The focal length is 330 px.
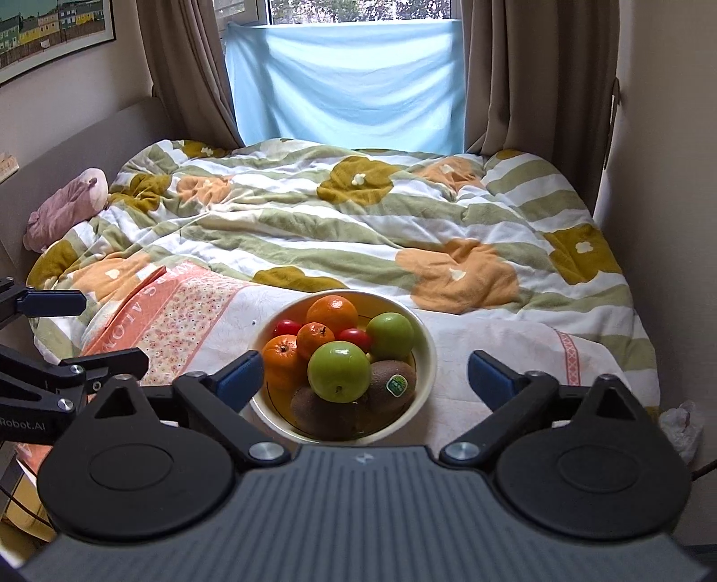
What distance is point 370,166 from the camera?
1036 millimetres

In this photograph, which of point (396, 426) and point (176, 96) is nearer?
point (396, 426)

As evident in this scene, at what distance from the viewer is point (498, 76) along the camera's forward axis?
3.036ft

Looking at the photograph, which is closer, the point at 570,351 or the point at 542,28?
the point at 570,351

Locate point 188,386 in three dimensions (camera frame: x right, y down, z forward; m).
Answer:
(-0.048, 0.031, 0.080)

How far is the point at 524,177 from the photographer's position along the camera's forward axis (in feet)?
3.161

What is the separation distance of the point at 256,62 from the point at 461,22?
0.980 meters

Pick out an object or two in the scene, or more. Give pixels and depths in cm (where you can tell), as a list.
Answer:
- large green apple [339, 370]: 26.5 cm
- pink floral band [179, 322]
- pink plush toy [67, 206]
- cream bowl [428, 353]: 33.0 cm
- striped flowered quilt [359, 215]: 91.3 cm
- blue sheet [350, 85]: 135.2 cm

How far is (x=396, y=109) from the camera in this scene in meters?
1.378

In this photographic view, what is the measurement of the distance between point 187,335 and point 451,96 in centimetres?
137.8

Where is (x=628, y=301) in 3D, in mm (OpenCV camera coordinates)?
(563, 57, 540)

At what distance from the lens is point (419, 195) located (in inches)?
34.91

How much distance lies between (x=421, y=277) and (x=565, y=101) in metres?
0.960

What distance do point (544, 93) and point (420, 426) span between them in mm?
1167

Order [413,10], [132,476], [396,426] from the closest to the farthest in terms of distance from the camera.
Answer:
[132,476] → [396,426] → [413,10]

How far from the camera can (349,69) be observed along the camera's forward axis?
130.3 cm

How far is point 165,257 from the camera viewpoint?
0.885m

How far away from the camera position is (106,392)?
6.7cm
